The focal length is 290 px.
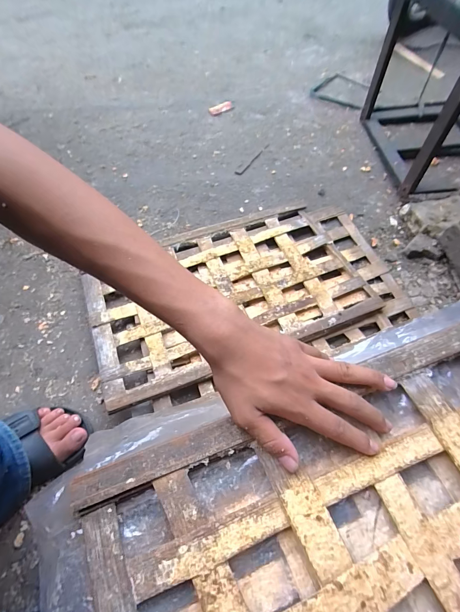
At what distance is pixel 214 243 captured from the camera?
665 mm

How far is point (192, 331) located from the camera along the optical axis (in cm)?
23.3

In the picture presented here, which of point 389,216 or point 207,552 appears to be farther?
point 389,216

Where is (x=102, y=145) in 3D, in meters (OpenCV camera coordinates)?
(-0.369, -0.464, 0.840)

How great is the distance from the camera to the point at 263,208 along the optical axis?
2.432 feet

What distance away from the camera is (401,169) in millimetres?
739

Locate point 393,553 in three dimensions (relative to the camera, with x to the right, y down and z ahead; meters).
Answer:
(0.126, 0.192, 0.225)

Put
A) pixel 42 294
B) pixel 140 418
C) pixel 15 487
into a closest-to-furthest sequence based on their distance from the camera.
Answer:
pixel 140 418 → pixel 15 487 → pixel 42 294

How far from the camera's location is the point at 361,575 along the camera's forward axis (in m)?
0.21

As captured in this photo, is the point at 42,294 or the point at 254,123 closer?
the point at 42,294

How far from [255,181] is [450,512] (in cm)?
74.7

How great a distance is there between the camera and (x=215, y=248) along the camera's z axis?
0.65 metres

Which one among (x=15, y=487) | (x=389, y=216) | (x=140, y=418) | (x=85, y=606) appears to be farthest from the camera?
(x=389, y=216)

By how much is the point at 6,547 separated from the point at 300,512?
0.44 metres

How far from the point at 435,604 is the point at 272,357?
0.22 m

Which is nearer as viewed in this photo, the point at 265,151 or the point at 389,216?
the point at 389,216

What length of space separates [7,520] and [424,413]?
0.56 meters

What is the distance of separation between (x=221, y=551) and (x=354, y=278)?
0.53 m

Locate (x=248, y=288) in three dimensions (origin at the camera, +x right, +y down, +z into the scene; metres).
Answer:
(0.039, -0.038, 0.612)

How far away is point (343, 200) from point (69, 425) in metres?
0.78

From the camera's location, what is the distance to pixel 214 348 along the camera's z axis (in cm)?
23.8

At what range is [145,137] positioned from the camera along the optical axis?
33.93 inches

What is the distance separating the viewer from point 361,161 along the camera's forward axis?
826 millimetres
